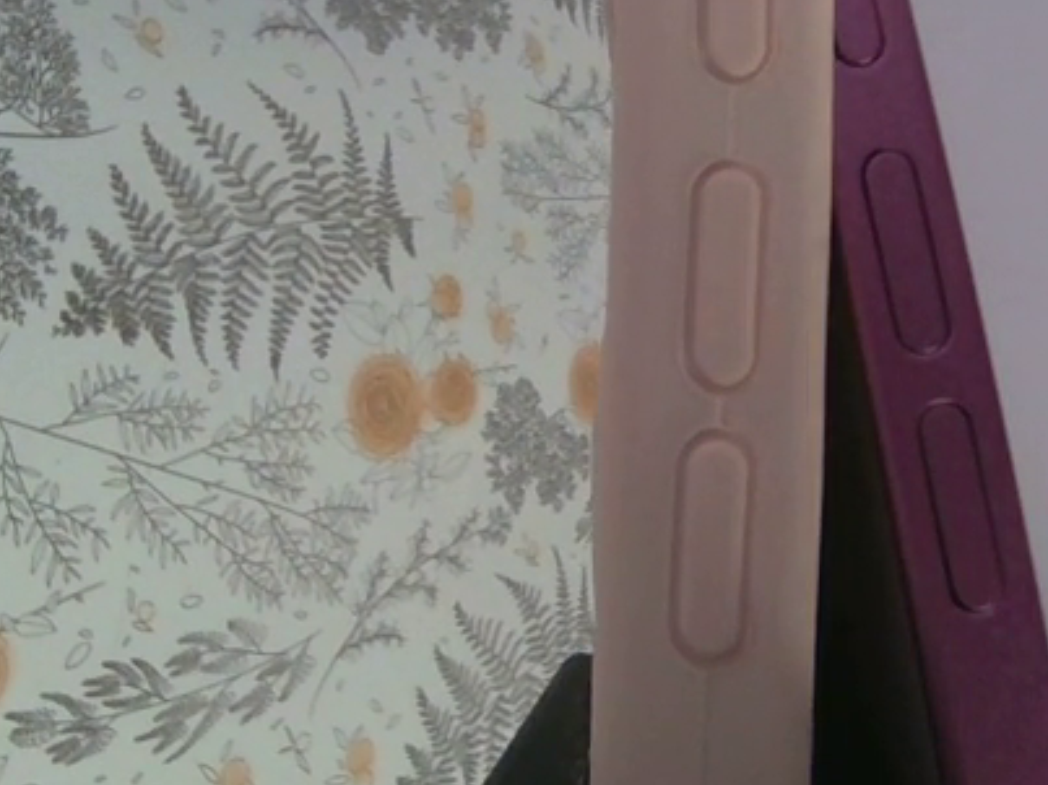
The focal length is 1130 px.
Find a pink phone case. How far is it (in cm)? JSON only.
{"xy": [713, 331], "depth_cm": 5.9}
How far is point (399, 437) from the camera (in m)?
0.44
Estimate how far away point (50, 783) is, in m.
0.31
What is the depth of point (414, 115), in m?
0.46
